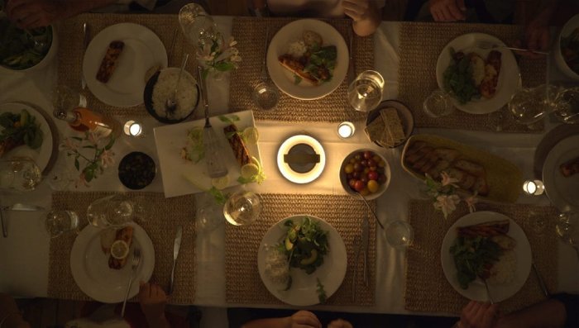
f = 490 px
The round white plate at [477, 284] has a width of 0.9 feet.
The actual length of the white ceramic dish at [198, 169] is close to 1.1 feet.
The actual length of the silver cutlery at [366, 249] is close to 0.7 feet.
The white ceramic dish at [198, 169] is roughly 0.7 feet across.
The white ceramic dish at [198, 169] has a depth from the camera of 4.9 feet.
